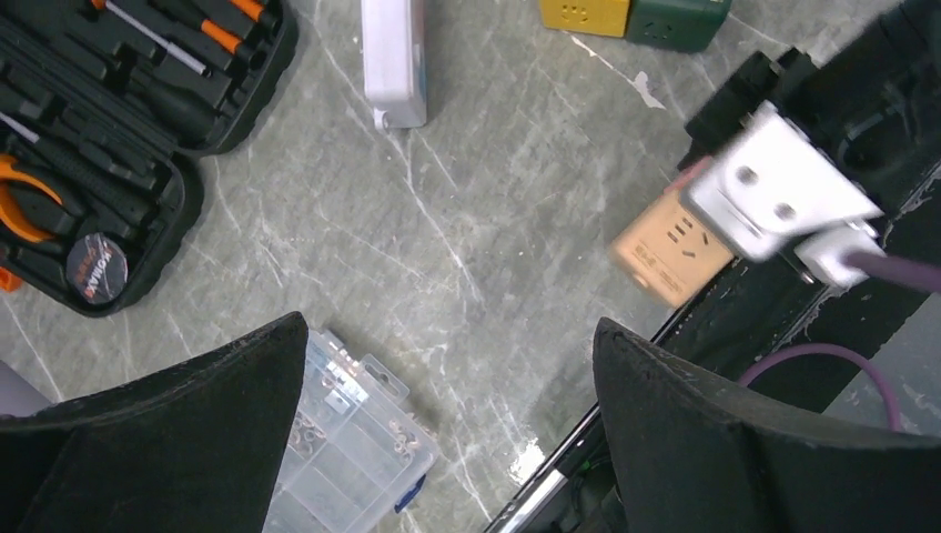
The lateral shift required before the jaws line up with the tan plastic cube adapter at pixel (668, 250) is thirteen centimetres to the right.
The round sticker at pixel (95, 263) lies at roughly thirty-seven centimetres from the camera.
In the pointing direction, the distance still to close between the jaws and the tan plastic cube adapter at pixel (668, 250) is twelve centimetres.
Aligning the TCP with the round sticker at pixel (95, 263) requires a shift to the left.
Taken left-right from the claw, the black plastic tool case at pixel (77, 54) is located thirty centimetres to the left.
